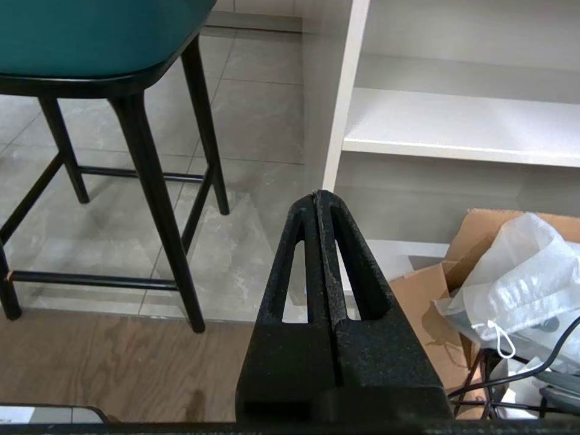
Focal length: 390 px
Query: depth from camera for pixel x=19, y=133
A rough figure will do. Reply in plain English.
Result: From the lens, pixel x=19, y=133 is about 1.3 m away.
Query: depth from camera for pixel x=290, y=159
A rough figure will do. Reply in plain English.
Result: From the lens, pixel x=290, y=159 is about 1.3 m away.
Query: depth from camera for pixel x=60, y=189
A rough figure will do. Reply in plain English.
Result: From the lens, pixel x=60, y=189 is about 1.1 m away.
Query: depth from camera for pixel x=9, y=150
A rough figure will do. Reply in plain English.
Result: From the lens, pixel x=9, y=150 is about 1.3 m away.
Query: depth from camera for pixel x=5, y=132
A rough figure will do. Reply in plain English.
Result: From the lens, pixel x=5, y=132 is about 1.3 m away.
